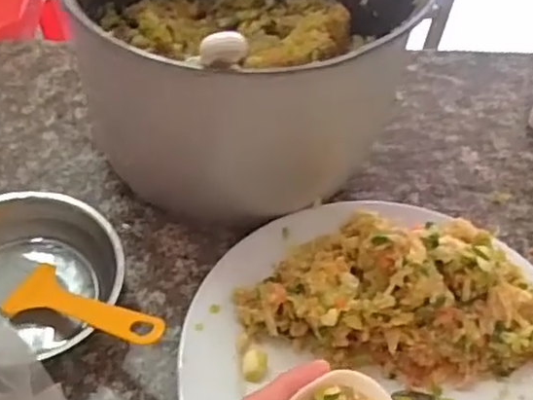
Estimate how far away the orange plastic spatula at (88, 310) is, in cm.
40.1
